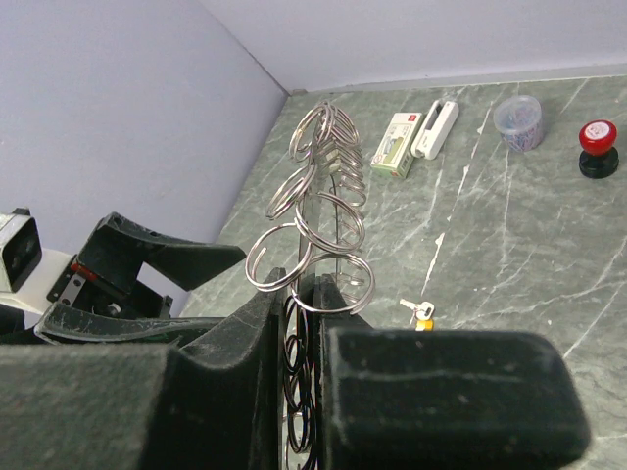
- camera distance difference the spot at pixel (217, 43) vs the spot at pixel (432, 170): 7.7 inches.
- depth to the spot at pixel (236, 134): 35.4 inches.
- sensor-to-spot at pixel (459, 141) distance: 24.5 inches.
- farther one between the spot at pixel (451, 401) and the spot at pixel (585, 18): The spot at pixel (585, 18).
